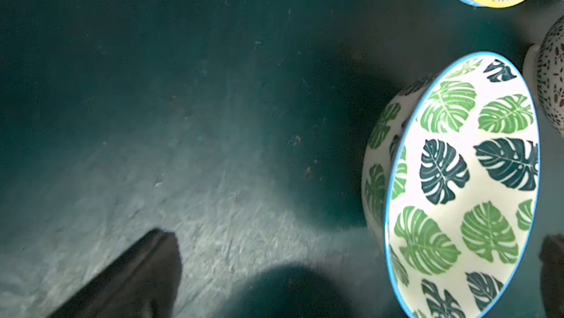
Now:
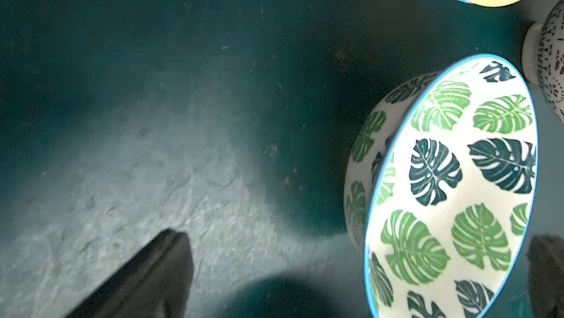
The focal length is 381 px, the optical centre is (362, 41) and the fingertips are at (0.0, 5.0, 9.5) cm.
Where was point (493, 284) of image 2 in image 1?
[501, 276]
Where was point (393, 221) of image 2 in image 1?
[405, 216]
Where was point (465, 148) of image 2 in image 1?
[471, 149]
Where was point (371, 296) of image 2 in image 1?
[393, 273]
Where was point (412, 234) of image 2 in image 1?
[423, 230]
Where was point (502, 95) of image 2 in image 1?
[505, 95]
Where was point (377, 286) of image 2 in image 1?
[396, 266]
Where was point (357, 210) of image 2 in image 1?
[376, 190]
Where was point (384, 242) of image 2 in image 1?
[397, 236]
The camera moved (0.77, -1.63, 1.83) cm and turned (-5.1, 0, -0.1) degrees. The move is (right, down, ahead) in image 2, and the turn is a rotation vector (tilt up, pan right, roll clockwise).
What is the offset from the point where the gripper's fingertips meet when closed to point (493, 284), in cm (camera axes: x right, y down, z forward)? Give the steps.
Same point in image 1: (501, 276)
Lens distortion: small
Without the rotation = (501, 276) rotated by (5.1, 0, 0.1) degrees = (494, 232)
Disparity in y = 232 − 284 = -52 px
Pixels from centre = 232 − 41 = 191 px
Depth = (focal length × move down − pixels from centre × move ahead) ÷ disparity = (381 × (-1.63) − 191 × 1.83) ÷ (-52) = (-621.03 − 349.53) ÷ (-52) = -970.56 ÷ (-52) = 18.7 cm
Right of the camera ≈ 6.4 cm
Down from the camera ≈ 11.2 cm
Offset = (right, down, depth) − fingertips = (6.4, 11.2, 18.7) − (0.0, 5.0, 9.5) = (6.4, 6.2, 9.2) cm
Between the fingers? no
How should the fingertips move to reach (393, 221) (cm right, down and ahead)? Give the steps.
Same point in image 1: (405, 216)
Lens distortion: small
Without the rotation = (405, 216) rotated by (5.1, 0, 0.1) degrees = (403, 177)
Disparity in y = 177 − 221 = -44 px
Pixels from centre = 177 − 41 = 136 px
Depth = (focal length × move down − pixels from centre × move ahead) ÷ disparity = (381 × (-1.63) − 136 × 1.83) ÷ (-44) = (-621.03 − 248.88) ÷ (-44) = -869.91 ÷ (-44) = 19.8 cm
Right of the camera ≈ 1.6 cm
Down from the camera ≈ 8.8 cm
Offset = (right, down, depth) − fingertips = (1.6, 8.8, 19.8) − (0.0, 5.0, 9.5) = (1.6, 3.8, 10.3) cm
Between the fingers? no
